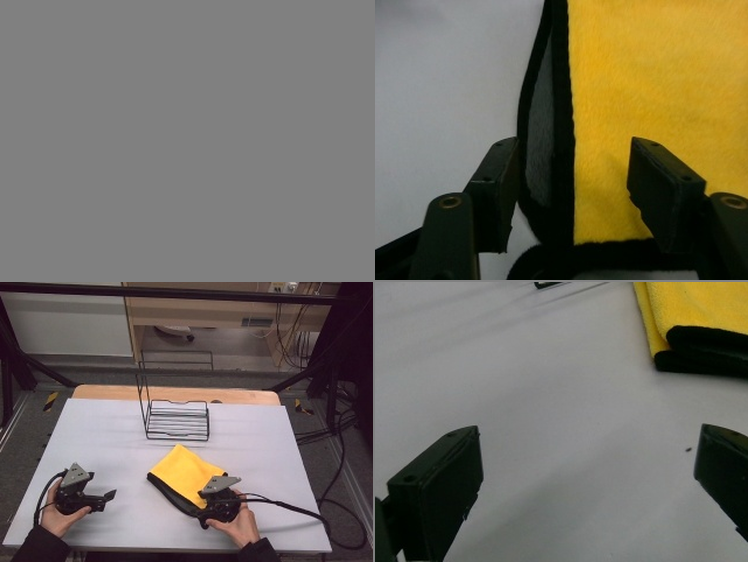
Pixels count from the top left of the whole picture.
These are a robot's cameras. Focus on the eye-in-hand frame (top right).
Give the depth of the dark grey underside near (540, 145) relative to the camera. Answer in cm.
14.6 centimetres or so.
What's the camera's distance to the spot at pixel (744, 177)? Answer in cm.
About 12.8 centimetres.
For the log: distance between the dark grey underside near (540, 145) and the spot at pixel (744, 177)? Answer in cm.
Best guess: 10.5 centimetres.
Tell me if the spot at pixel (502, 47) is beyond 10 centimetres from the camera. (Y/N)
Y
